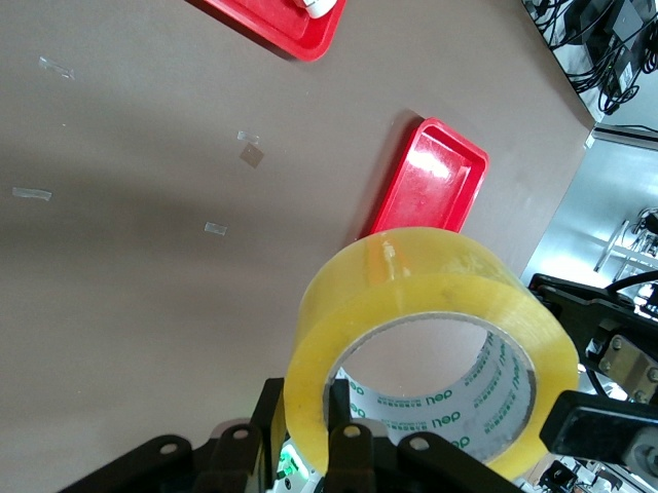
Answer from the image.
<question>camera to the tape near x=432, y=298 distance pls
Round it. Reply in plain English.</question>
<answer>From the lens, the tape near x=432, y=298 is about 0.13 metres away.</answer>
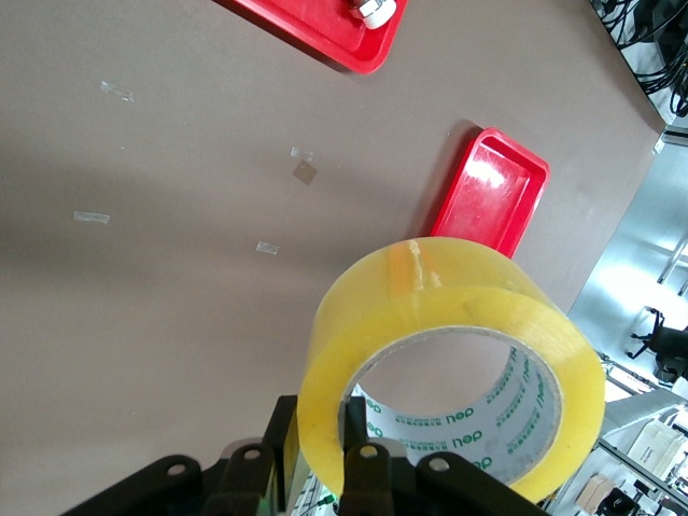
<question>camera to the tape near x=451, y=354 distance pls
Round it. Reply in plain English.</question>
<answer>From the lens, the tape near x=451, y=354 is about 0.96 metres away.</answer>
